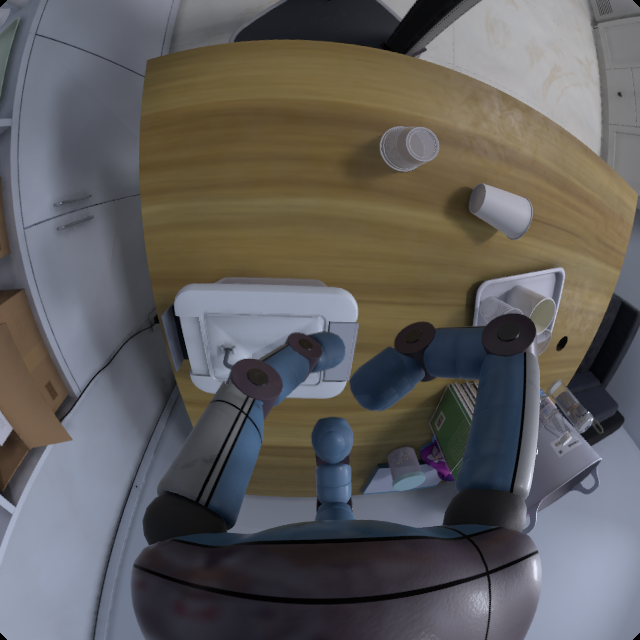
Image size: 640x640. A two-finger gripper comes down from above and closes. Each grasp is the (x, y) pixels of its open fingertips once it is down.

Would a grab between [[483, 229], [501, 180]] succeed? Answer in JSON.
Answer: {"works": true}

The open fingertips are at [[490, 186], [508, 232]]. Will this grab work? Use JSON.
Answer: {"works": false, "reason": "finger_hits_object"}

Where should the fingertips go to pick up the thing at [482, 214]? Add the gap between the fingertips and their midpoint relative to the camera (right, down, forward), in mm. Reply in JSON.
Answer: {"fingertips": [[495, 235], [504, 184]], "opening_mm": 87, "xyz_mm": [283, -172, 333]}

